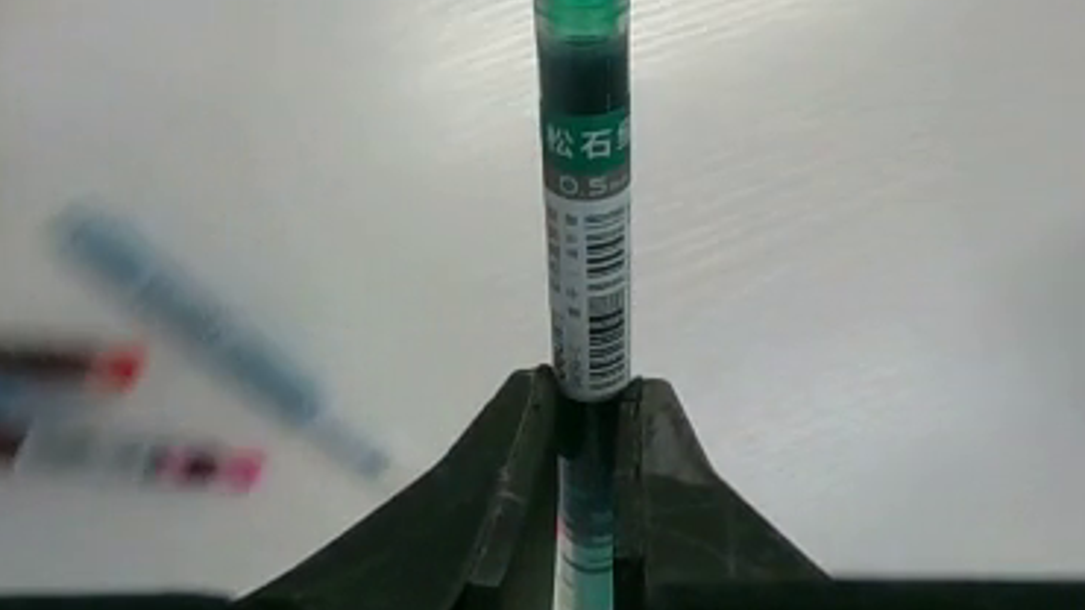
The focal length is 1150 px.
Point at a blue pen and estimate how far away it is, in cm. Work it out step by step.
Location: (107, 244)
Edge pixels: (65, 214), (388, 467)
Apparent size = √((388 − 65)² + (467 − 214)²) = 410 px
True size ≈ 10.6 cm
Distance = focal length × true size / apparent size = 1150 × 10.6 / 410 = 29.7 cm
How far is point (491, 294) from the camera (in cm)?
32.3
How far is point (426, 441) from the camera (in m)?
0.322
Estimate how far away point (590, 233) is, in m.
0.120
